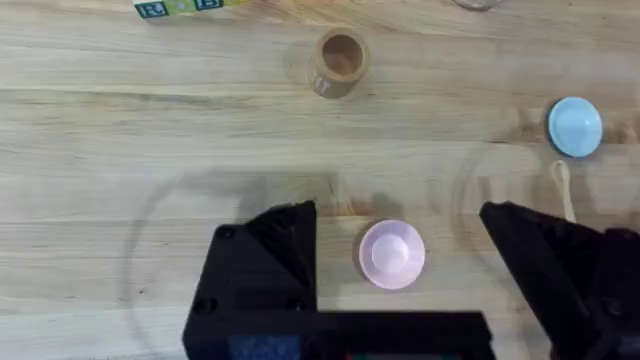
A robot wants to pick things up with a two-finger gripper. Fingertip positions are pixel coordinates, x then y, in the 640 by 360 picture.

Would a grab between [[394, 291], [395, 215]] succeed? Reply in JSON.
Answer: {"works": true}

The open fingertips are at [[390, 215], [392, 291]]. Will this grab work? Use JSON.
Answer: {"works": true}

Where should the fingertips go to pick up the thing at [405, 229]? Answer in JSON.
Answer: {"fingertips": [[379, 290], [399, 216]]}

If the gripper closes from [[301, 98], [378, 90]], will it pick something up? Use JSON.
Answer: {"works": false, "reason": "slips"}

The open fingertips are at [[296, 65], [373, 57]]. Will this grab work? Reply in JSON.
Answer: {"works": true}

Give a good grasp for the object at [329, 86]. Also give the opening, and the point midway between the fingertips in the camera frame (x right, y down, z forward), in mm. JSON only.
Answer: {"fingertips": [[305, 47], [367, 84]], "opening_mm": 80, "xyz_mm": [22, -131, 407]}

